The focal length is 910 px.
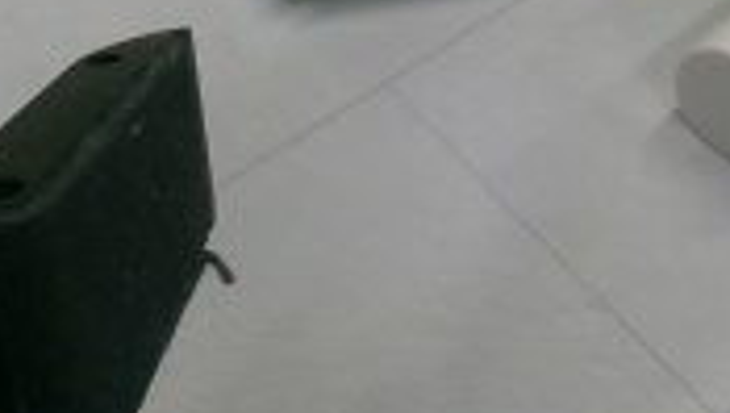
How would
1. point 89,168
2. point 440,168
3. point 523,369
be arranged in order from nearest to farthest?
point 89,168
point 523,369
point 440,168

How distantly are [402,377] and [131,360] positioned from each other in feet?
0.24

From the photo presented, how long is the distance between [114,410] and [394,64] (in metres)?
0.12

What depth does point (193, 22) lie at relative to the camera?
19.8cm

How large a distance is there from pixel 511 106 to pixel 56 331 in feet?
0.40

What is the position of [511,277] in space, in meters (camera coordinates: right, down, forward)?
(0.027, 0.013, 0.166)

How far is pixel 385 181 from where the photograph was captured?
0.580 feet

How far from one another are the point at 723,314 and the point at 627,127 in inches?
1.71

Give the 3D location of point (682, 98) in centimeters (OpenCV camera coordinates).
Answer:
(6.4, -2.2, 17.6)

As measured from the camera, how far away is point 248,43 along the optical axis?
0.639 ft

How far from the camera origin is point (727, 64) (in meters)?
0.16

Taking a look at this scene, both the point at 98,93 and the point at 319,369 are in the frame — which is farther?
the point at 319,369

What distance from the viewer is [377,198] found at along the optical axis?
0.17m

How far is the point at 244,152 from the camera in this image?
0.594ft

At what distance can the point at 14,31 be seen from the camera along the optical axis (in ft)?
0.65

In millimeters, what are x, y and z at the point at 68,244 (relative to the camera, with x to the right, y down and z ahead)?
(-25, 3, 80)

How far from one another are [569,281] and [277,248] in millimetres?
54

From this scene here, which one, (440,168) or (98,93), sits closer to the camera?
(98,93)

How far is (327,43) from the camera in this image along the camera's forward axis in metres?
0.19

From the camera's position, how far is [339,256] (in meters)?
0.17

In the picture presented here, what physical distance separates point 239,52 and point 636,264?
9.2 cm

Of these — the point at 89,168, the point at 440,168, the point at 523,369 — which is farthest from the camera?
the point at 440,168

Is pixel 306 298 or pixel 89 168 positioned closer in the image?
pixel 89 168
